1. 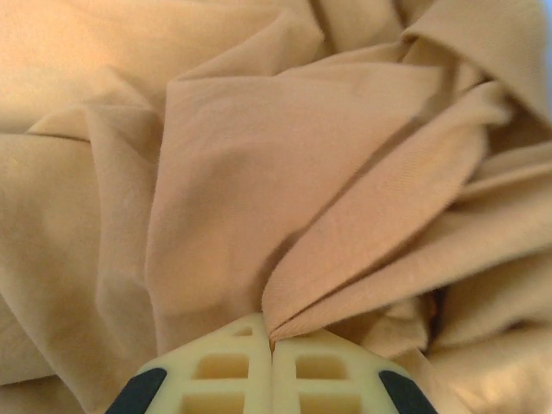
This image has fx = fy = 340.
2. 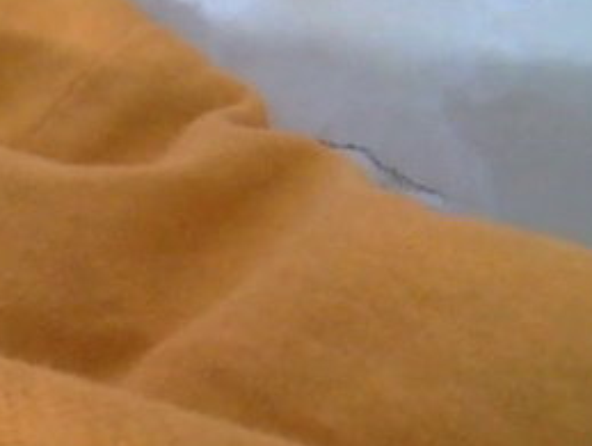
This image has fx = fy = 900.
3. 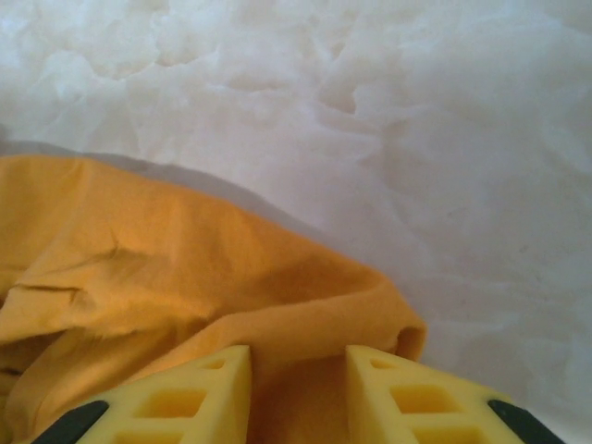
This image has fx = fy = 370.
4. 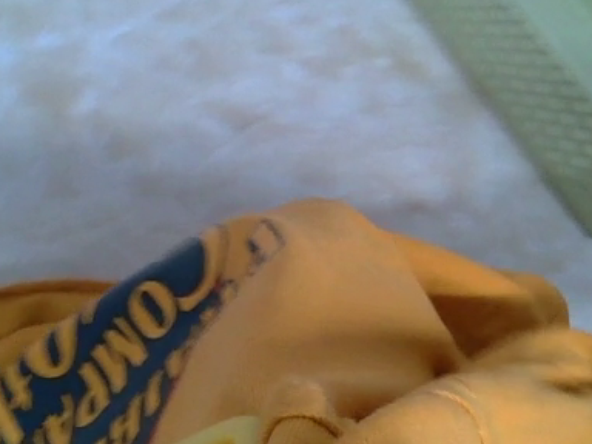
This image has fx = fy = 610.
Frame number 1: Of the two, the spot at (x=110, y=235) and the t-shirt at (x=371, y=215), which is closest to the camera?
the t-shirt at (x=371, y=215)
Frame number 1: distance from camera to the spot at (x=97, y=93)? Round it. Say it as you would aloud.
sixteen centimetres
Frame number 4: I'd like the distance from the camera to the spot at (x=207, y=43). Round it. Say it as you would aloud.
forty-five centimetres
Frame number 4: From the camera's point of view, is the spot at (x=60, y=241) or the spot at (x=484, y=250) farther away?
the spot at (x=484, y=250)
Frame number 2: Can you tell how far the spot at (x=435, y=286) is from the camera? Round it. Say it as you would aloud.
eight centimetres
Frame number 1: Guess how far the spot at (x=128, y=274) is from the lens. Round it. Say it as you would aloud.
ten centimetres
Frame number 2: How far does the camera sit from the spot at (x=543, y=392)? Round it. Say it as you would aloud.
eight centimetres
